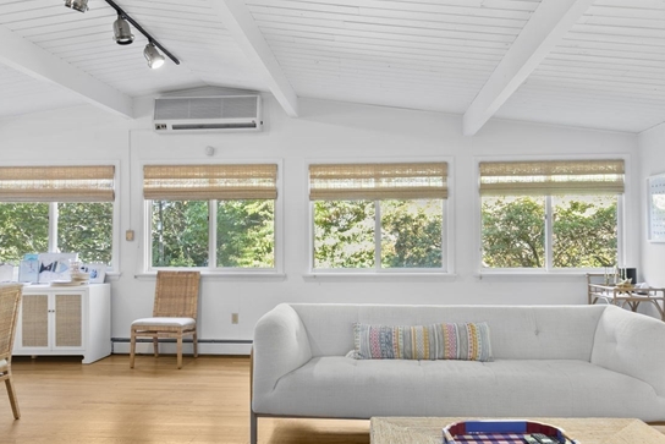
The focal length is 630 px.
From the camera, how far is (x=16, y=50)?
4.48 m

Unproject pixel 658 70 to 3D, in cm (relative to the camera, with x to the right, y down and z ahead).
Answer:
(210, -97, 401)

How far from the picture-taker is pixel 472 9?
343 centimetres

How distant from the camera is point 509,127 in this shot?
241 inches

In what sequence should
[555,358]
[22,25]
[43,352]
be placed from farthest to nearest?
[43,352]
[22,25]
[555,358]

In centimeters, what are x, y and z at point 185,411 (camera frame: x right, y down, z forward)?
(-97, 126, 413)

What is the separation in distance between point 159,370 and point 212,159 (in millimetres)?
2175

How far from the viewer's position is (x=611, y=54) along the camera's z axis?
3.84 m

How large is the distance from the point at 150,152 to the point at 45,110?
3.95 feet

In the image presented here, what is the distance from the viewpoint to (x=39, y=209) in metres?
6.66

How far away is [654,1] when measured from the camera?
3.03 m

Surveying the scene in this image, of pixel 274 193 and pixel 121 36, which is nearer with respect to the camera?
pixel 121 36

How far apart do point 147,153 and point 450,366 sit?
430cm

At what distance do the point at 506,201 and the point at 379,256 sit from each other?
1378mm

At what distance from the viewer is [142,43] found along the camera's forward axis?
509 cm

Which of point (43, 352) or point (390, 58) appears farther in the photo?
point (43, 352)

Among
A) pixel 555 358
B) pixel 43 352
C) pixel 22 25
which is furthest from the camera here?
pixel 43 352

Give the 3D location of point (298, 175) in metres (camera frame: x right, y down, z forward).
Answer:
(-0.34, -0.46, 6.36)

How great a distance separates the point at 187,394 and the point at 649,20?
3834 millimetres

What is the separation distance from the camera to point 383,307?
4.00 m

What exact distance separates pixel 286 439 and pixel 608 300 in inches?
128

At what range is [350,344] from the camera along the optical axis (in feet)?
12.7
